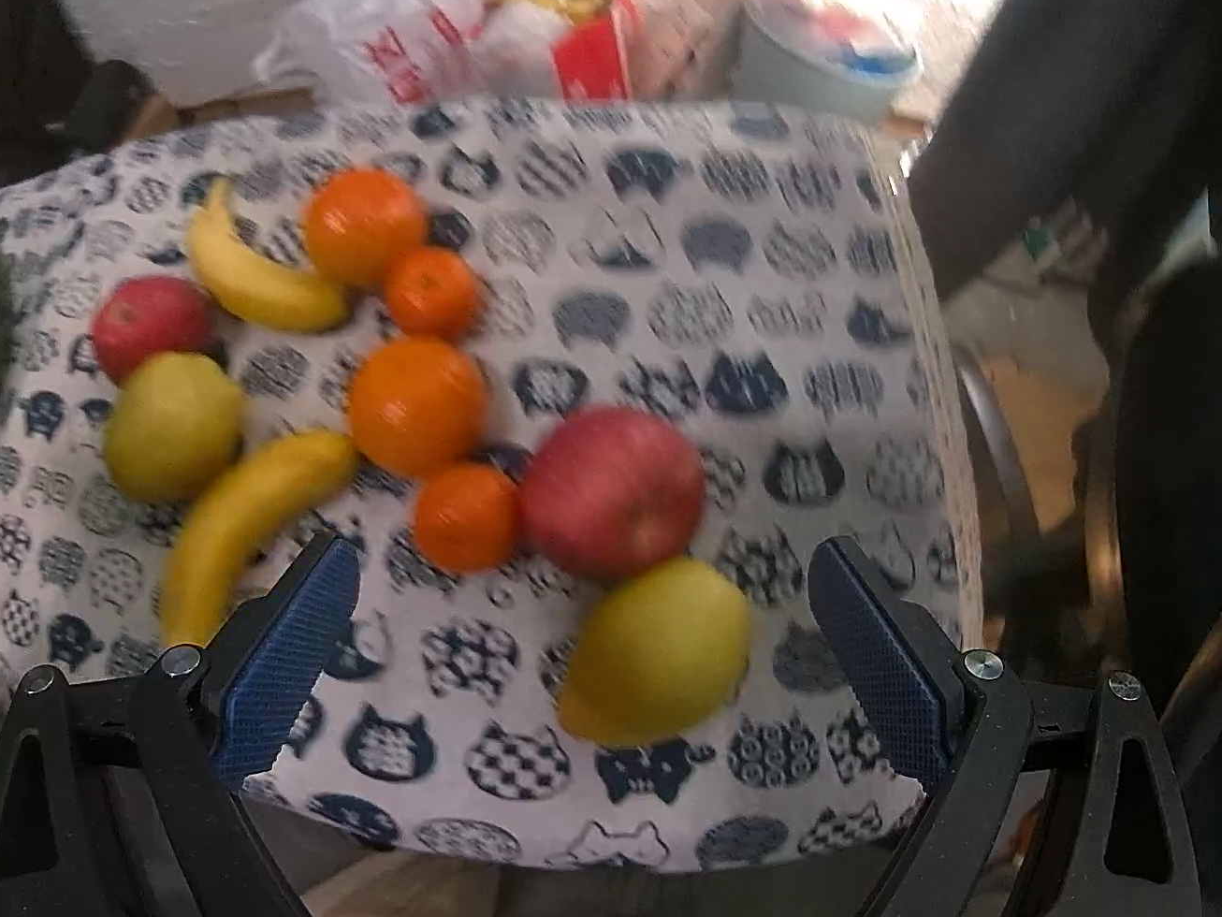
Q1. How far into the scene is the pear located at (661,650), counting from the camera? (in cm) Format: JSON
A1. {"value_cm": 17.8}

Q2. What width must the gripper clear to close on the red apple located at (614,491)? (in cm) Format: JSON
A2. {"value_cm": 6.9}

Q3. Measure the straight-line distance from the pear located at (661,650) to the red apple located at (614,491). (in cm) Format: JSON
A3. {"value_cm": 5.8}

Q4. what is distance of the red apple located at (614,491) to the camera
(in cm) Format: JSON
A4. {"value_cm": 19.8}

